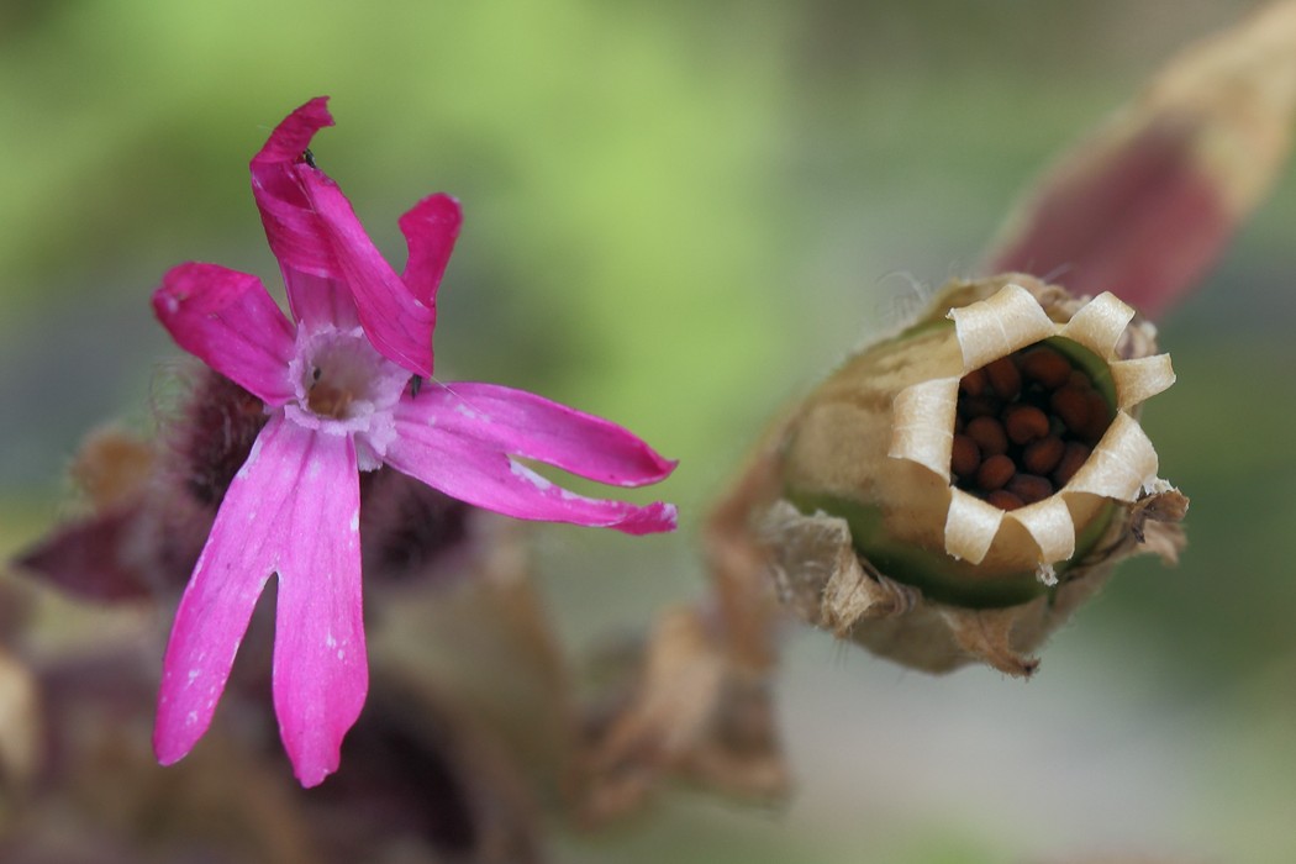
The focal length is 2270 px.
Operator: If I'm looking through this camera, how far away is the dried seed capsule located at (909, 489)? In inches, please. Round it.
Robot: 3
